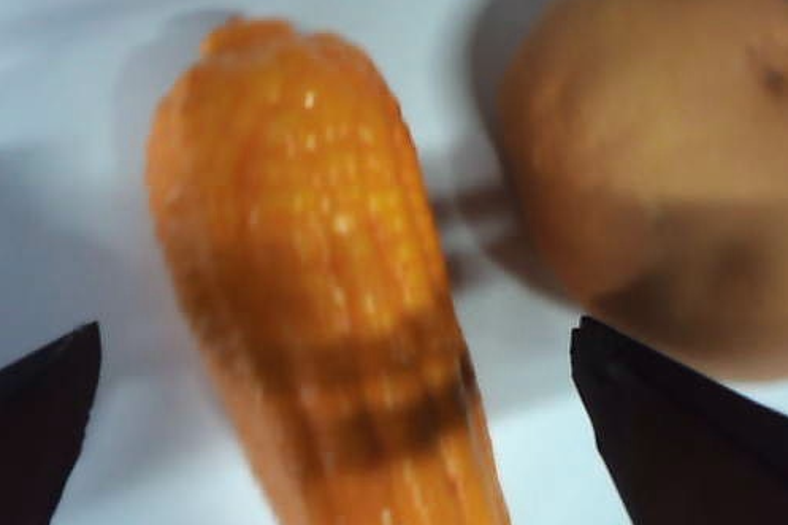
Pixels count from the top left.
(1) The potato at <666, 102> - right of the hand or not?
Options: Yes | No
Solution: Yes
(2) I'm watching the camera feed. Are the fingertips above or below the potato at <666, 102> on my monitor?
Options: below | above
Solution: below
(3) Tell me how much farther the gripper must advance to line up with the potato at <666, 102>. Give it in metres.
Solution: 0.006 m
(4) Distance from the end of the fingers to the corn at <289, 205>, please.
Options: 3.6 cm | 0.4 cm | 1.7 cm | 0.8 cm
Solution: 3.6 cm
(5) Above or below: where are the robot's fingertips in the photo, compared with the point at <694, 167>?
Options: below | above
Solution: below
